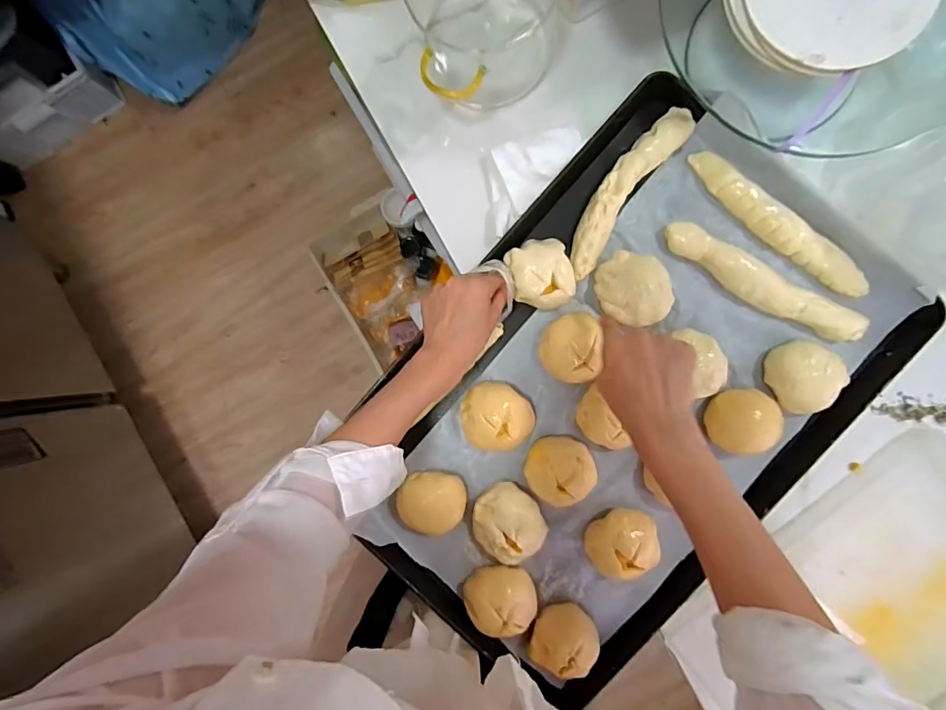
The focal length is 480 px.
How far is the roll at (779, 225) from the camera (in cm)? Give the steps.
Edges: (687, 157), (867, 293)
Physical size ≈ 23.8 cm
Apparent size = sqrt((867 - 687)^2 + (293 - 157)^2) = 226 px
Depth = focal length * physical size / apparent size = 480 * 23.8 / 226 = 50.5 cm
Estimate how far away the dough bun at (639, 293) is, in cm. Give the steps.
Edges: (593, 289), (672, 289)
Physical size ≈ 8.5 cm
Apparent size = 672 - 593 = 79 px
Depth = focal length * physical size / apparent size = 480 * 8.5 / 79 = 51.6 cm
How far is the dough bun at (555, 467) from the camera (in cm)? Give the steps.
Edges: (522, 472), (597, 472)
Physical size ≈ 8.0 cm
Apparent size = 597 - 522 = 75 px
Depth = focal length * physical size / apparent size = 480 * 8.0 / 75 = 51.2 cm
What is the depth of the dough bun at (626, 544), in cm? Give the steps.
Edges: (583, 544), (660, 544)
Physical size ≈ 8.2 cm
Apparent size = 660 - 583 = 77 px
Depth = focal length * physical size / apparent size = 480 * 8.2 / 77 = 51.1 cm
